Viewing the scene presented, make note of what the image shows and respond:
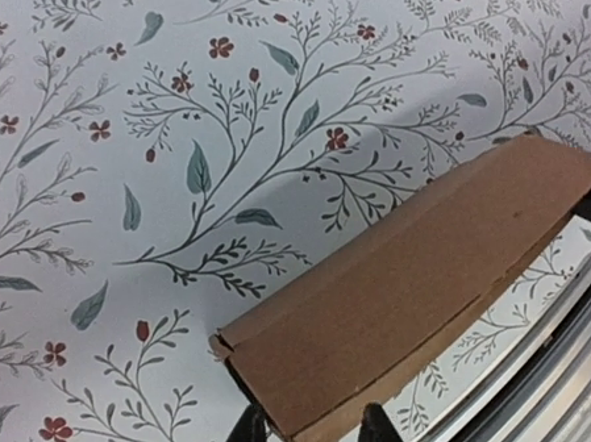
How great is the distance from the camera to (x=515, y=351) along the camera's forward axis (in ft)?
0.927

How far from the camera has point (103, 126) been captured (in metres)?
0.250

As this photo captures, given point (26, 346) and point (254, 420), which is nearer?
point (254, 420)

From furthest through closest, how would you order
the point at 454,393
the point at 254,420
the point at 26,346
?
the point at 454,393, the point at 26,346, the point at 254,420

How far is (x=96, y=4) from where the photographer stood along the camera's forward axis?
26.0cm

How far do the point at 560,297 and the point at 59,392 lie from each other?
34.5cm

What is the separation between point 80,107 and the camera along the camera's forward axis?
0.248m

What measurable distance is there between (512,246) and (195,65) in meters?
0.214

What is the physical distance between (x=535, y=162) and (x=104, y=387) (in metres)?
0.253

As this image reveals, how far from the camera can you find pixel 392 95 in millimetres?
293

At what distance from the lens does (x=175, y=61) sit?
0.266 metres

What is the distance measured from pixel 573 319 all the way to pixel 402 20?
268mm

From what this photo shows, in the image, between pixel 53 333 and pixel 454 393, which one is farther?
pixel 454 393

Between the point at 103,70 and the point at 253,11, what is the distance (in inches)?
4.27

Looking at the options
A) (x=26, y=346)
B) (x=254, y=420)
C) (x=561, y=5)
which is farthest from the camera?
(x=561, y=5)

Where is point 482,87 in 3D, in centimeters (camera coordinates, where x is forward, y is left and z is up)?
(31.2, -14.3, 10.1)

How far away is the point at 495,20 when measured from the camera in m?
0.330

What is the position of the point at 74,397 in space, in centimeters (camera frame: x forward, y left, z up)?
(22.1, 12.5, -10.1)

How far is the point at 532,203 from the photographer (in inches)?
6.63

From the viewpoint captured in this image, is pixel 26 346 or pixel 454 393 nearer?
pixel 26 346

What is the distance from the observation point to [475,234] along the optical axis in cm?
16.6

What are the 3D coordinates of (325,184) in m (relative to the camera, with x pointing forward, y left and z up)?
(0.272, -0.018, 0.022)

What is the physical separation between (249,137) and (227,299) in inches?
3.82
